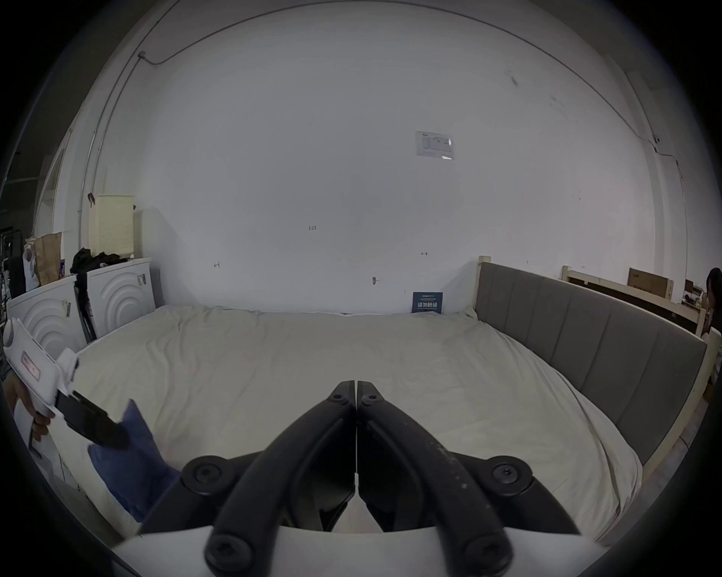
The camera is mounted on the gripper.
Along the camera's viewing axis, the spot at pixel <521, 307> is 68.2 centimetres out.
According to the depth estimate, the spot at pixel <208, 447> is 28.5 centimetres from the camera.
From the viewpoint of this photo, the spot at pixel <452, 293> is 118.0 centimetres away.
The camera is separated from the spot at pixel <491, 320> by 89.0 centimetres.
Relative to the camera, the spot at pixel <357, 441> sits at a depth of 8.4 centimetres.
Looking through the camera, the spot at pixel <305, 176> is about 104.9 centimetres away.
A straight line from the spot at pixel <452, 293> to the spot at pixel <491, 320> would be 32.6 centimetres long.
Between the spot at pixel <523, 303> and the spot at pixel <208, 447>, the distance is 104.4 centimetres.
